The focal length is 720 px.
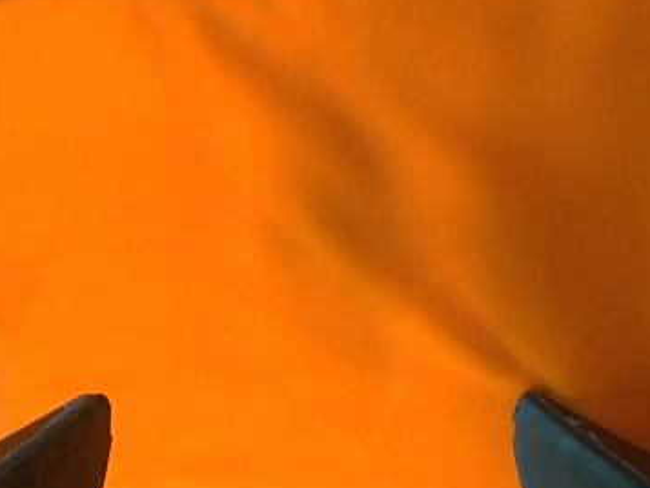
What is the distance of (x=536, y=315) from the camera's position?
14.0 cm

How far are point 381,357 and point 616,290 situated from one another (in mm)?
59

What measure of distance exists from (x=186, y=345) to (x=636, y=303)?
0.137 m

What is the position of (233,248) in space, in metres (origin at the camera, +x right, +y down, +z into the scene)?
(-0.024, 0.001, 0.192)

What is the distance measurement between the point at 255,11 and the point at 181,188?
0.055 meters

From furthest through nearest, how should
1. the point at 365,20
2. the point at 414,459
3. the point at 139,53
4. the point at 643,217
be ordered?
the point at 139,53 → the point at 414,459 → the point at 365,20 → the point at 643,217

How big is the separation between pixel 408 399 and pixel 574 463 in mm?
57

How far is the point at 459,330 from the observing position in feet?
0.497

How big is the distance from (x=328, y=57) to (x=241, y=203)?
4.6cm

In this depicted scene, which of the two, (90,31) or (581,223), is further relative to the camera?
(90,31)

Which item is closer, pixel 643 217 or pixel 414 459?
pixel 643 217

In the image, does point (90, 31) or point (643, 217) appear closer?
point (643, 217)

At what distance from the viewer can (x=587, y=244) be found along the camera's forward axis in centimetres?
13.0

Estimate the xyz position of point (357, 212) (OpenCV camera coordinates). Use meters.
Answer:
(0.007, -0.007, 0.161)

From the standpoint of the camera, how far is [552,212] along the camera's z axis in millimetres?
133

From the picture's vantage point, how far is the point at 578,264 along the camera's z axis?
13.2 centimetres

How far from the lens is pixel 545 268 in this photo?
0.136 m

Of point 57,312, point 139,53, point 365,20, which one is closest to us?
point 365,20

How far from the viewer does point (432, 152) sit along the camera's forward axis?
0.147 metres

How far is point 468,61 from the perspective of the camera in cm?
13.7

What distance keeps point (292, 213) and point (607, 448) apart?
0.093 m

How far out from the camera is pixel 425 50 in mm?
142

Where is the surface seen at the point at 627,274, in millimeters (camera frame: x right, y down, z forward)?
(54, 5, 127)
